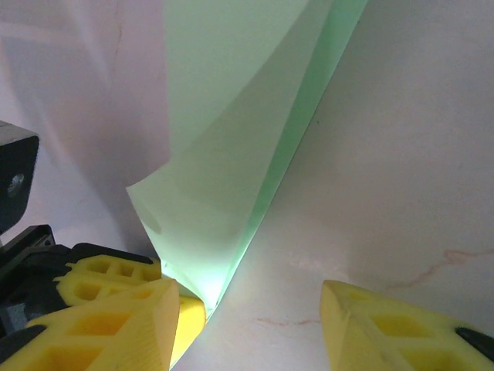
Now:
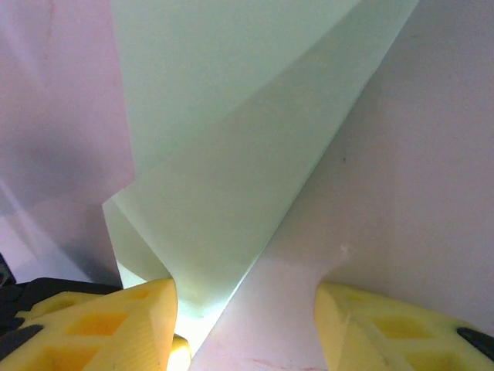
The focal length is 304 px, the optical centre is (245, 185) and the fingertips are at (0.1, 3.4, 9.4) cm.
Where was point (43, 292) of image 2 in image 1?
[85, 253]
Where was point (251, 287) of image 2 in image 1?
[259, 248]
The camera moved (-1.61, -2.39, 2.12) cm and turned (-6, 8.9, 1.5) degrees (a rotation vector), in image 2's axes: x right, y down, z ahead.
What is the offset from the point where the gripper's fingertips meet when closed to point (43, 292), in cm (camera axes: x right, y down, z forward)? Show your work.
In image 1: (85, 253)
Lens distortion: small
With the camera's turn undone = (85, 253) rotated by (6, -8.9, -1.5) degrees = (24, 230)
Parallax in y = 230 − 292 = -62 px
Pixels from centre = 230 − 185 = 45 px
Depth = (focal length × move down − pixels from centre × move ahead) / parallax = (304 × (-2.39) − 45 × 2.12) / (-62) = (-726.56 − 95.4) / (-62) = -821.96 / (-62) = 13.3 cm
Right of the camera = (x − centre x) × depth / focal length = (43 − 245) × 13.3 / 304 = -8.8 cm
Down from the camera = (y − centre y) × depth / focal length = (292 − 185) × 13.3 / 304 = 4.7 cm
From the fingertips = (right, down, depth) − fingertips = (-8.8, 4.7, 13.3) − (0.1, 3.4, 9.4) = (-8.9, 1.3, 3.9) cm
Would the fingertips close on that exact spot? no
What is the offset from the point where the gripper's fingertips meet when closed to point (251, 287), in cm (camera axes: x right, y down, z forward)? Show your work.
In image 1: (259, 248)
Lens distortion: small
With the camera's turn undone = (259, 248) rotated by (6, -8.9, -1.5) degrees = (213, 216)
Parallax in y = 216 − 287 = -71 px
Pixels from centre = 216 − 185 = 31 px
Depth = (focal length × move down − pixels from centre × move ahead) / parallax = (304 × (-2.39) − 31 × 2.12) / (-71) = (-726.56 − 65.72) / (-71) = -792.28 / (-71) = 11.2 cm
Right of the camera = (x − centre x) × depth / focal length = (251 − 245) × 11.2 / 304 = 0.2 cm
Down from the camera = (y − centre y) × depth / focal length = (287 − 185) × 11.2 / 304 = 3.8 cm
From the fingertips = (right, down, depth) − fingertips = (0.2, 3.8, 11.2) − (0.1, 3.4, 9.4) = (0.1, 0.4, 1.8) cm
Would the fingertips close on that exact spot? maybe
